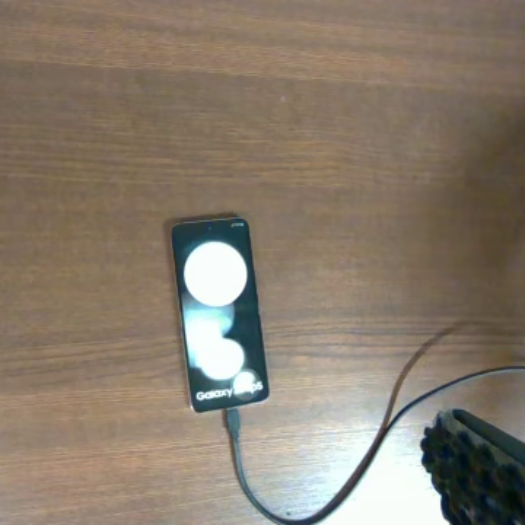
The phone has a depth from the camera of 16.5 inches.
